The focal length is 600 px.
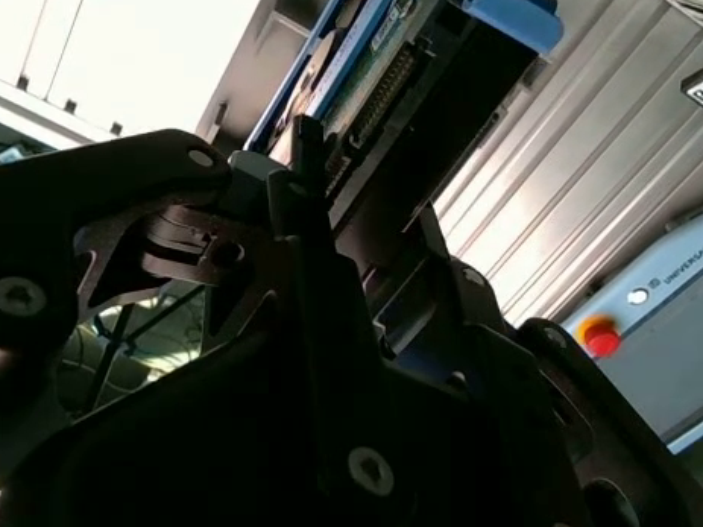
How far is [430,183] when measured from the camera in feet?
0.431

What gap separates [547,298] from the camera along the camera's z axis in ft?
1.976

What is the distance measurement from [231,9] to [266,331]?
1.313 ft

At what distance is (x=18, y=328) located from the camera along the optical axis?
65 millimetres

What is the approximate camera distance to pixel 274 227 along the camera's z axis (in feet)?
0.348

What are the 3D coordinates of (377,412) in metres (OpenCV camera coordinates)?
(0.003, 0.018, 0.077)

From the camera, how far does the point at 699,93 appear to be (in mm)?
357

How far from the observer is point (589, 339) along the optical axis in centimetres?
56.5

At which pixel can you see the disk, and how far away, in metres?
(418, 55), 0.123 metres

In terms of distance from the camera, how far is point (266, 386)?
0.080 m

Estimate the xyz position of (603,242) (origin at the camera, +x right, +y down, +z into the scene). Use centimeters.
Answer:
(23.0, -2.0, 56.9)

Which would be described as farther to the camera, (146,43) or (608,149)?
(608,149)

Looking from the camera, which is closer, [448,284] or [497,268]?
[448,284]

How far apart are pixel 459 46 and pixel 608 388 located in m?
0.071

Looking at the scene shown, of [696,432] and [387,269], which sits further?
[696,432]

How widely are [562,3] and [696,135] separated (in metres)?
0.170

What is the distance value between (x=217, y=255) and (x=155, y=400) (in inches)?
1.76

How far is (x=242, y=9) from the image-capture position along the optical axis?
1.409 feet
